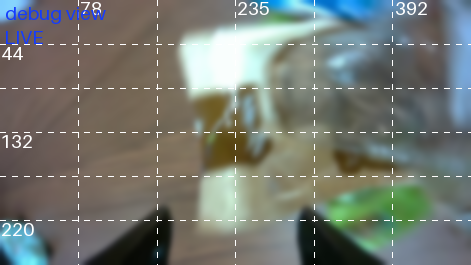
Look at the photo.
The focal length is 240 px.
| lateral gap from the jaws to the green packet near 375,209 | right: 5.2 inches |
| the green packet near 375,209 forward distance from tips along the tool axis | 4.0 inches |
